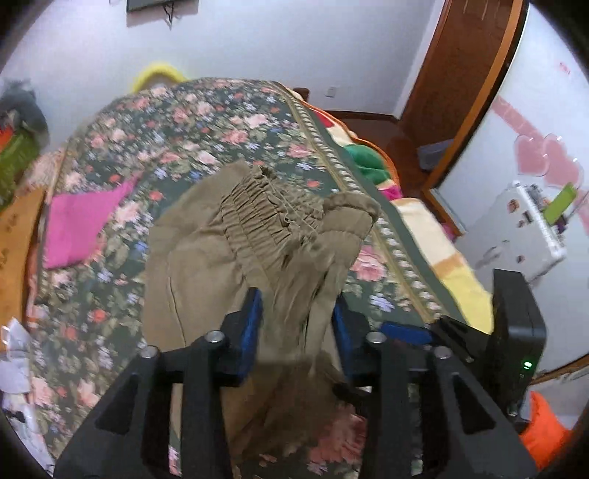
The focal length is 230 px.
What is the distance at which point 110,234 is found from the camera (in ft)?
0.799

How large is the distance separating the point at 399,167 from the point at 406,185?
20.6cm

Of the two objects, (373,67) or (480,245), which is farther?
(373,67)

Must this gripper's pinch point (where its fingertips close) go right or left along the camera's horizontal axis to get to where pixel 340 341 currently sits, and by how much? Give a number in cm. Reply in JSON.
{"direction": "right", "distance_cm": 1.8}

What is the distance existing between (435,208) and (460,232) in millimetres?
235

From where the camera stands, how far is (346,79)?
4.842 feet

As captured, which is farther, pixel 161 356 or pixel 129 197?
pixel 129 197

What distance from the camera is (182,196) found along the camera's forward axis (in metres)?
0.294

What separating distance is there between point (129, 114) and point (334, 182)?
24.10 inches

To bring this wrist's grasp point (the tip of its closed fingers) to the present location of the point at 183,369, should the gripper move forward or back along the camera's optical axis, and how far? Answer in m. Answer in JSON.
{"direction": "back", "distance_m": 0.068}

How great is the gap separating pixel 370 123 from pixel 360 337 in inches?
87.74

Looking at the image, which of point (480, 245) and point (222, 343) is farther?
point (480, 245)

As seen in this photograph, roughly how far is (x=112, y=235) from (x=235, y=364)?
299 mm

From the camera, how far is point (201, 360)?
0.063 m

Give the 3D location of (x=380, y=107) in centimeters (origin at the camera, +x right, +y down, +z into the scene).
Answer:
(84.1, -128.1, 186.4)

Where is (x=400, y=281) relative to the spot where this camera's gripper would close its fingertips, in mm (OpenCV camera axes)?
(139, 24, 144)

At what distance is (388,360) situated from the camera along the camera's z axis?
0.203 feet

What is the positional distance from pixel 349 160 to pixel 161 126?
49.3cm

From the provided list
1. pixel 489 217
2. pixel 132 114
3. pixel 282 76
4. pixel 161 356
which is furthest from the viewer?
pixel 282 76

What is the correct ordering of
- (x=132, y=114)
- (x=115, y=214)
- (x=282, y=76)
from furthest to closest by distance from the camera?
1. (x=282, y=76)
2. (x=132, y=114)
3. (x=115, y=214)

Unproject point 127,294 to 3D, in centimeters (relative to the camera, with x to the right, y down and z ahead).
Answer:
(-19.7, 6.7, 20.6)

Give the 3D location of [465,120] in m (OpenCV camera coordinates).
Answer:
(0.915, -0.627, 0.837)

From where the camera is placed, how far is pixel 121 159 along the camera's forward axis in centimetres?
42.8

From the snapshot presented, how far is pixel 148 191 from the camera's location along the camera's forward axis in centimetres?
29.0

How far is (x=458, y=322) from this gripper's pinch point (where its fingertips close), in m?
0.177

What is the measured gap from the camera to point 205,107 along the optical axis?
51.5 cm

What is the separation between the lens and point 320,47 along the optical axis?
3.830ft
